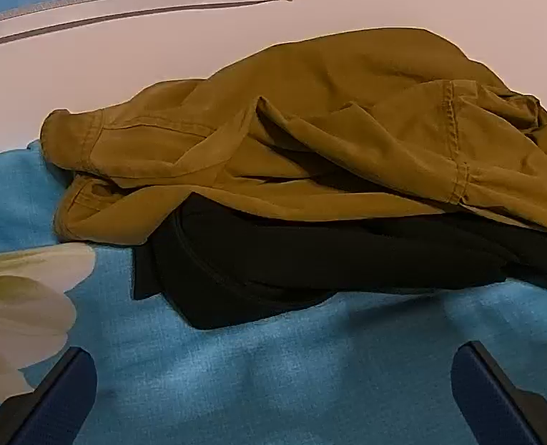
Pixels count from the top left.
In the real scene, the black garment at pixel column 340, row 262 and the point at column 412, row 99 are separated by 13 cm, point to point.
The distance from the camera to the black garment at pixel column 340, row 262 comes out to 26 cm.
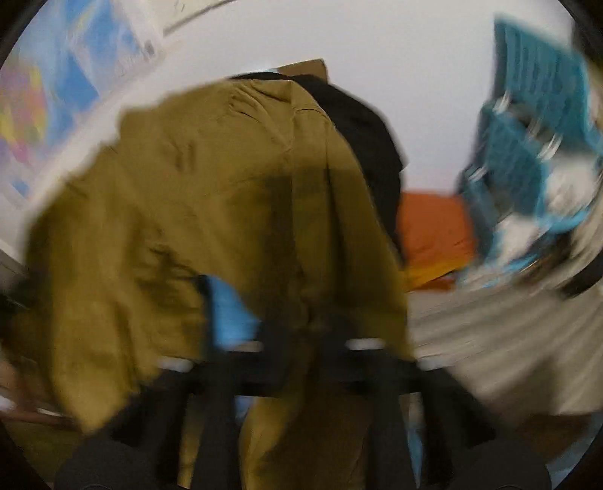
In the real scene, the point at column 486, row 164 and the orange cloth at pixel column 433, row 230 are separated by 25 cm, point to point.
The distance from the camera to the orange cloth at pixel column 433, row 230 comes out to 54 cm.
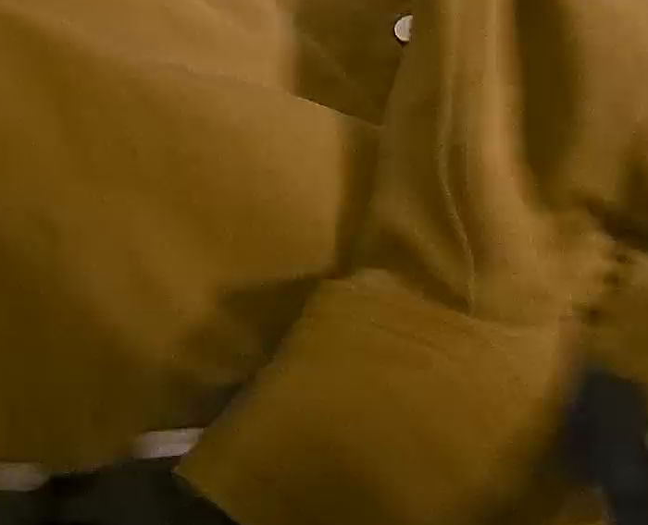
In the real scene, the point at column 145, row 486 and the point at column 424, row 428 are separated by 5 cm, point to point.
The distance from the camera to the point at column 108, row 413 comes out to 12 cm.
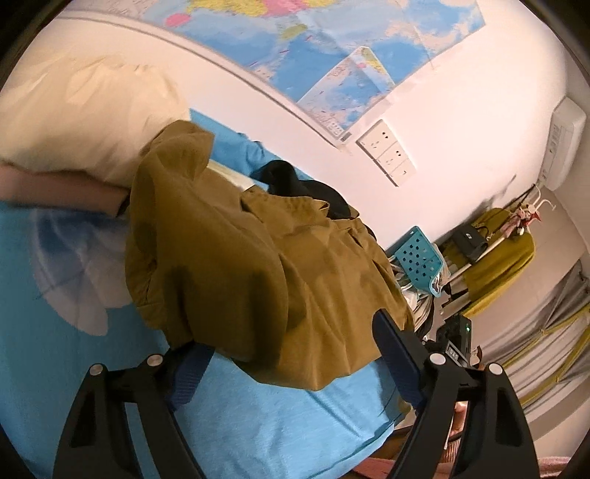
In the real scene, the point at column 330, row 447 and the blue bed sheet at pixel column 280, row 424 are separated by 8 cm, point to point.
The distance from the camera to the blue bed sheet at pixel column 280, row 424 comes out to 18 cm.
